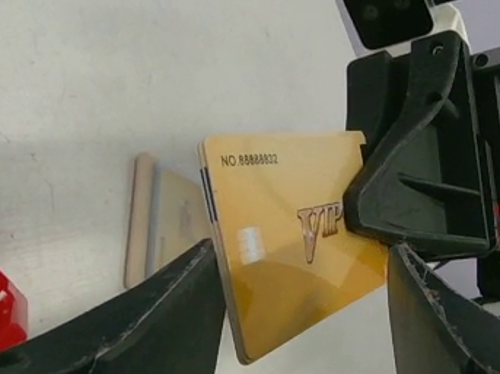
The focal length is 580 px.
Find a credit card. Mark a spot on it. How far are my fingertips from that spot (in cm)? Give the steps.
Where the fingertips would meet: at (305, 256), depth ≈ 14.9 cm
Credit card: at (293, 267), depth ≈ 15.5 cm
Ahead = object depth − fingertip depth = 15.5 − 14.9 = 0.6 cm
Right of the fingertips ≈ -0.3 cm
Down from the fingertips ≈ 0.4 cm
Total distance = √(ahead² + right² + down²) = √(0.6² + (-0.3)² + 0.4²) = 0.8 cm
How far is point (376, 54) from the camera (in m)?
0.274
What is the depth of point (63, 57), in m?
0.388
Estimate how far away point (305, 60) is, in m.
0.703
